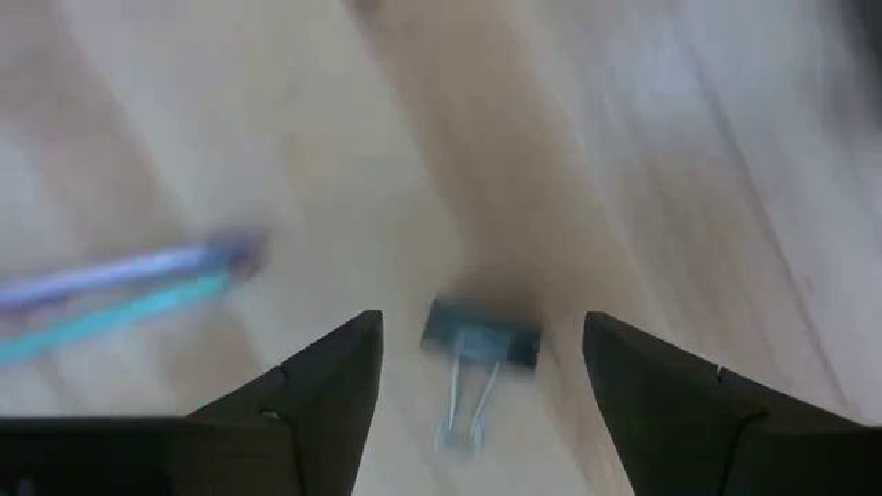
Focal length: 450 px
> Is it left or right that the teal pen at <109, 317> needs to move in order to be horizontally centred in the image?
right
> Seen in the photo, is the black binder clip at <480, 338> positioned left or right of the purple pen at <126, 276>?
right
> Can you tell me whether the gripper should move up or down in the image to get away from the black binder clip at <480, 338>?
up
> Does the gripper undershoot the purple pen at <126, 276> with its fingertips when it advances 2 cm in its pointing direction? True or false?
True
